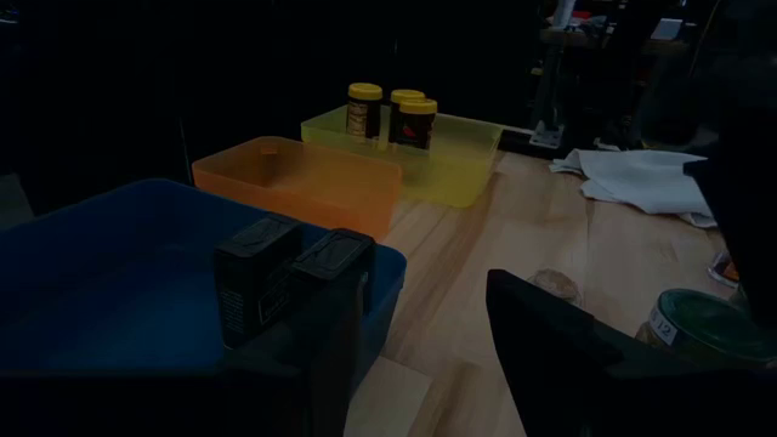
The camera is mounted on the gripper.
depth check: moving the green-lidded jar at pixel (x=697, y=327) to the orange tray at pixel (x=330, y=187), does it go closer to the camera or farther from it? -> Farther.
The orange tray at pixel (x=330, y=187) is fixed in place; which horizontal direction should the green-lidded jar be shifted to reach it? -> Left.
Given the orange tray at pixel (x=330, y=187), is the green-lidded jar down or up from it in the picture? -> Down.
